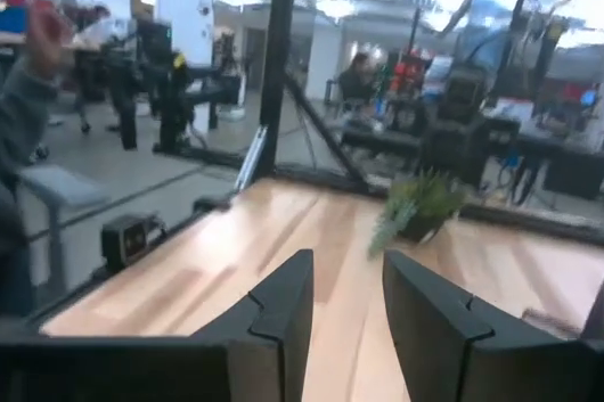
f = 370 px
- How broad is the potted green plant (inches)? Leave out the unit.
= 3.9
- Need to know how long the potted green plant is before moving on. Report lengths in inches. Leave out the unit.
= 5.7
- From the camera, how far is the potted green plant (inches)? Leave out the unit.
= 22.6
